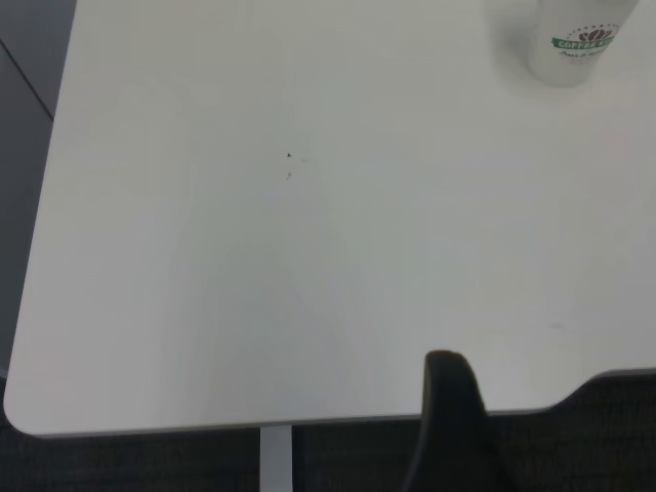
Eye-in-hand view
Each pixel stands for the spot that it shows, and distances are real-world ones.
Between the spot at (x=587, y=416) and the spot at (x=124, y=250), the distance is 105cm.
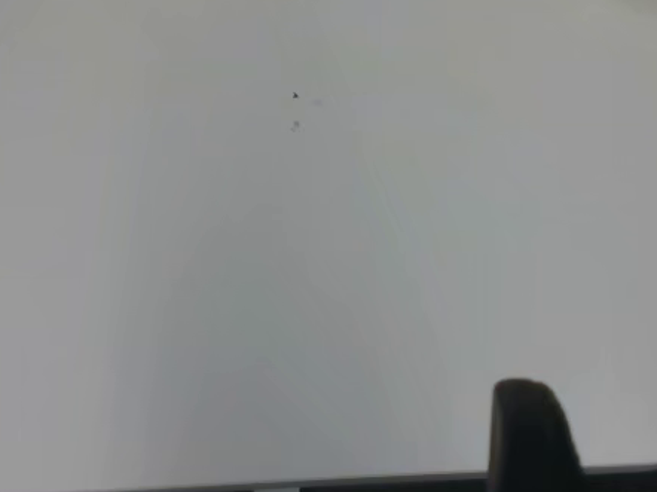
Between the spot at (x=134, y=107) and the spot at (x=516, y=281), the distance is 26cm.
